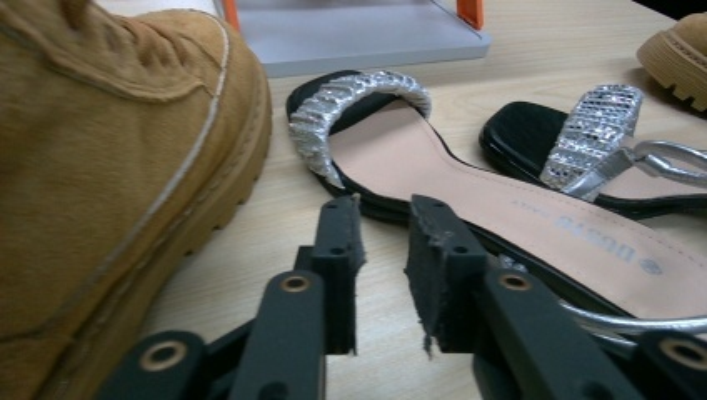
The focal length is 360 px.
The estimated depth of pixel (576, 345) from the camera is 53 millimeters.
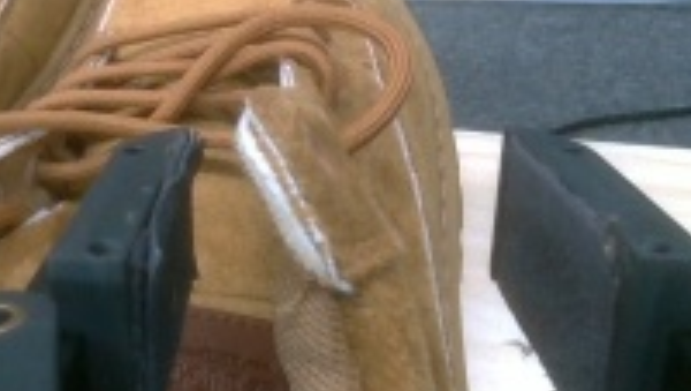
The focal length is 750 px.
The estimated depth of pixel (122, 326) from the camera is 70 millimeters.
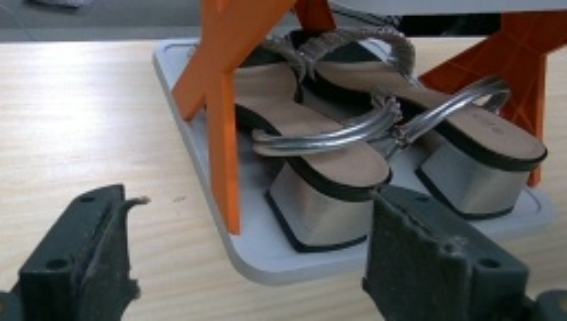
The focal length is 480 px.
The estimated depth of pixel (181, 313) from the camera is 243 millimeters.
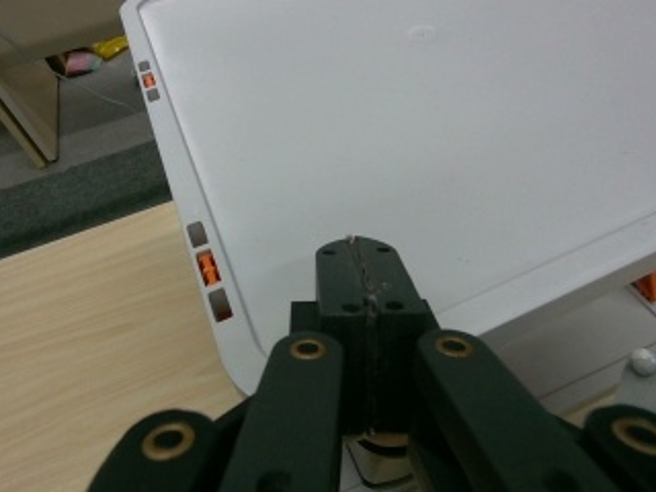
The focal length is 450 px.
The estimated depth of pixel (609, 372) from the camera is 255 millimeters.
